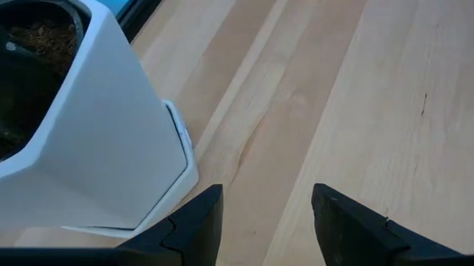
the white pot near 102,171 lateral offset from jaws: 0.08 m to the left
